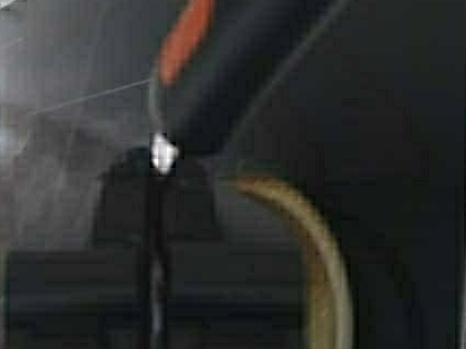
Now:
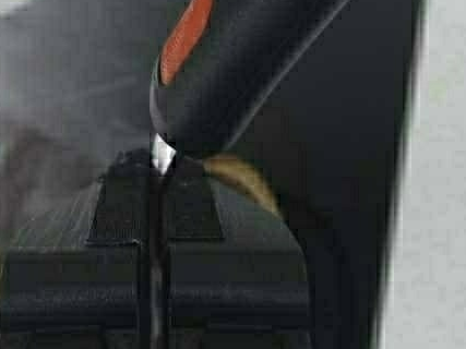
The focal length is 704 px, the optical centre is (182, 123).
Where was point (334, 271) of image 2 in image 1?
[416, 329]
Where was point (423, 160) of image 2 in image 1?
out of view
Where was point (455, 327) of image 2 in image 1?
out of view
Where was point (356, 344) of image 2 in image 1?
out of view
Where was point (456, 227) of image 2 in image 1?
out of view
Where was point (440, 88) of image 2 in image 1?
out of view
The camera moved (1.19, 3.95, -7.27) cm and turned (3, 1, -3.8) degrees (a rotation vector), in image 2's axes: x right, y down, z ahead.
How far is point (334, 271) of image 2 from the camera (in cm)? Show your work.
Same point in image 1: (416, 329)
Lens distortion: small
Corrected for the turn = (416, 329) rotated by (-3, -1, 3.8) degrees = (391, 383)
Disparity in y = 383 − 271 = 112 px
Pixels from centre = 383 − 123 = 260 px
Depth = (focal length × move down − pixels from centre × move ahead) / disparity = (704 × 3.95 − 260 × (-7.27)) / 112 = (2780.8 − (-1890.2)) / 112 = 4671 / 112 = 41.7 cm
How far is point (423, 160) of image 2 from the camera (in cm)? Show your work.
Same point in image 1: out of view, so can't triangulate
Depth ≈ 40.2 cm
